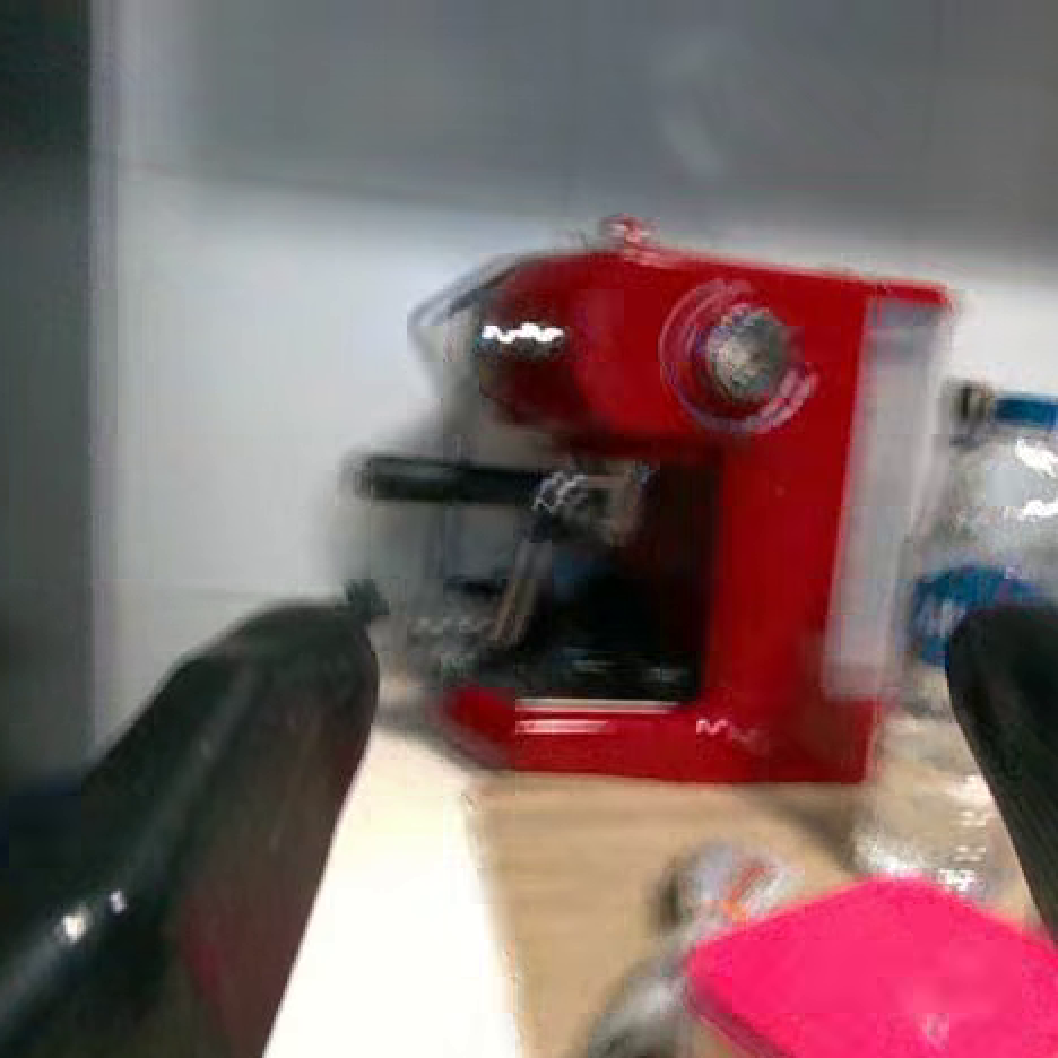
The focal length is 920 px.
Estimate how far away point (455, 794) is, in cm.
45.5
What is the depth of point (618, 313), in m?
0.443
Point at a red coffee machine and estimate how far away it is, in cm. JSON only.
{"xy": [686, 620], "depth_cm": 51.9}
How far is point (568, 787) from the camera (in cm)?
46.2
